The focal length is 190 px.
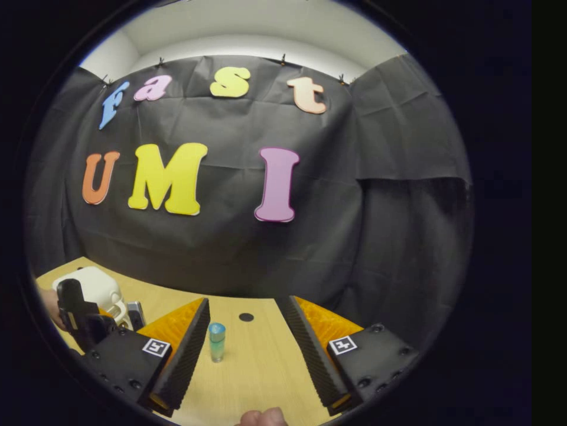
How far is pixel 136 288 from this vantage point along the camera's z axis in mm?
584

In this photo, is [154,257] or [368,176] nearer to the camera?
[154,257]

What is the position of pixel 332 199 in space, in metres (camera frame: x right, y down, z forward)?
(0.225, -0.075, 0.871)

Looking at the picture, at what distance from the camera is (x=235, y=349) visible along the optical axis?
402mm

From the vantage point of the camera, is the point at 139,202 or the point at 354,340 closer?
the point at 354,340

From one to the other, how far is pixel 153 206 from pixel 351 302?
1078 millimetres

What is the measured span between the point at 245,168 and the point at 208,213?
9.38 inches

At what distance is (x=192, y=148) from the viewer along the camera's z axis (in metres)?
0.68

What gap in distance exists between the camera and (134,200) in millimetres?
641

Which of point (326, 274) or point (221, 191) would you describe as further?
point (326, 274)

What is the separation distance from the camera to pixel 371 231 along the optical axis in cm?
88.8

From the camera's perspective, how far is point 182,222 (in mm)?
667

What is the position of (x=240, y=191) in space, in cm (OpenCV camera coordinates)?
(-15.5, -9.0, 70.3)

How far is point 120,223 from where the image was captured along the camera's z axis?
64.1 centimetres

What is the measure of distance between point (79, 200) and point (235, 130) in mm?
920

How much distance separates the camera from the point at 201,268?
69.7 centimetres

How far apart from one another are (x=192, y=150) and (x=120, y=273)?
74.8cm

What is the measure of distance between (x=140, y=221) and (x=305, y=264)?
2.428 ft

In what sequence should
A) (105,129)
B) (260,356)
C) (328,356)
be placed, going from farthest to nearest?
(105,129)
(260,356)
(328,356)

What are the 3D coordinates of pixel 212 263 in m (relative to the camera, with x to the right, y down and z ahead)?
(-0.277, 0.225, 0.706)

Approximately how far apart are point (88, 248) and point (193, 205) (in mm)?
703

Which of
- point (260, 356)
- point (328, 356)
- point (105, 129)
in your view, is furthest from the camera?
point (105, 129)

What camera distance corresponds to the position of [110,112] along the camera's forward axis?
2.032 ft
